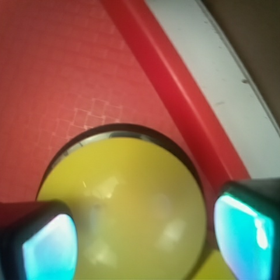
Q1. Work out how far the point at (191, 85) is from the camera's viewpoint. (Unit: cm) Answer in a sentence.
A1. The camera is separated from the point at (191, 85) by 10.8cm.

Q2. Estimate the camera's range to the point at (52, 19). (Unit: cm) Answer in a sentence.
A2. From the lens, the point at (52, 19) is about 12.3cm away.

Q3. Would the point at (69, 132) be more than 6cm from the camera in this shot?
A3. yes

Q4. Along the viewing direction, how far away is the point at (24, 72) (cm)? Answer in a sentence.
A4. The camera is separated from the point at (24, 72) by 12.0cm.

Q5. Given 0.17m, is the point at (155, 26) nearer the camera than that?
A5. yes

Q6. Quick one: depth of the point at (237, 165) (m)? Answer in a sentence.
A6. In camera coordinates, the point at (237, 165) has a depth of 0.108m.

